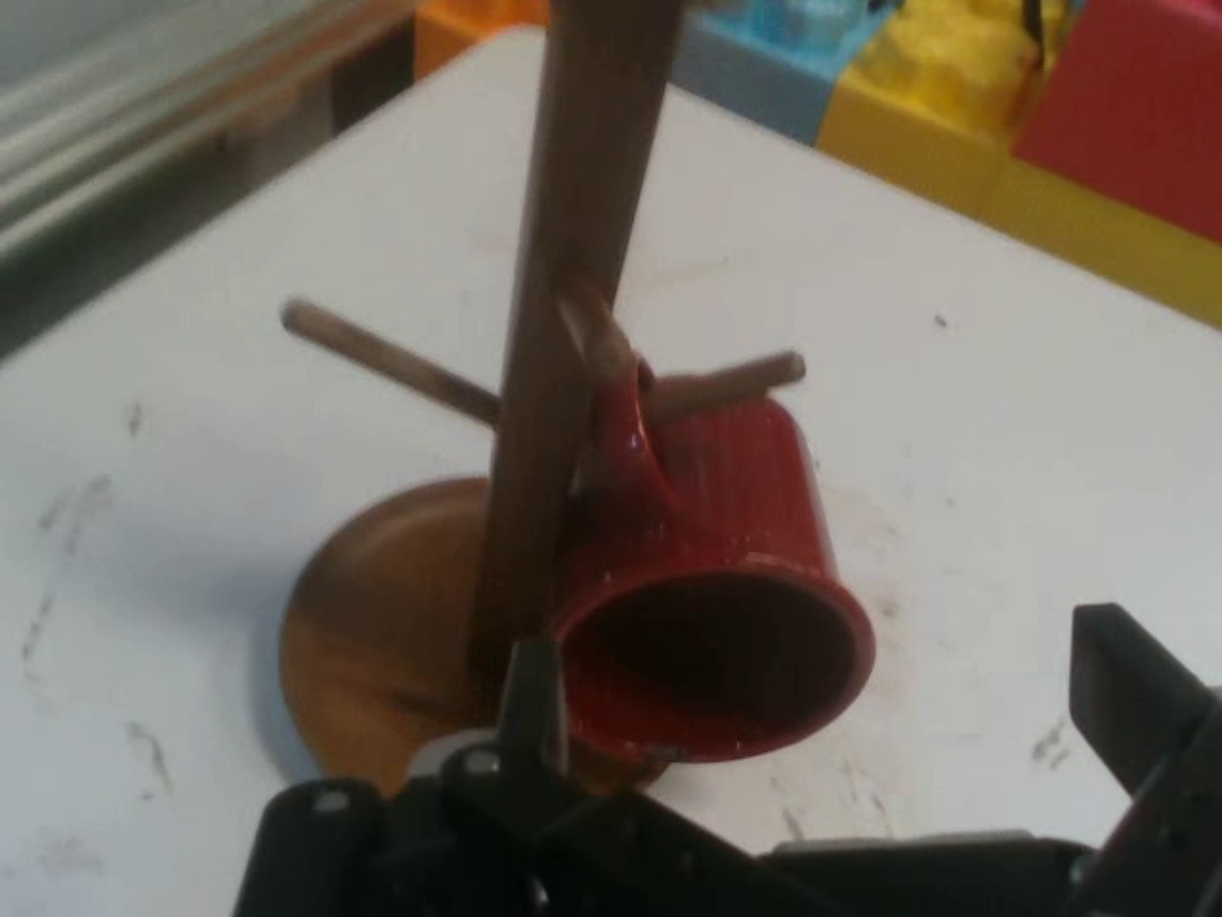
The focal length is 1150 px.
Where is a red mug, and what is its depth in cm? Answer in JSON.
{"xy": [711, 631], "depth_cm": 42.1}
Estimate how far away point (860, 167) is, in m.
1.01
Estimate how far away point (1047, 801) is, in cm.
44.3
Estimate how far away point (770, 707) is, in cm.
38.9
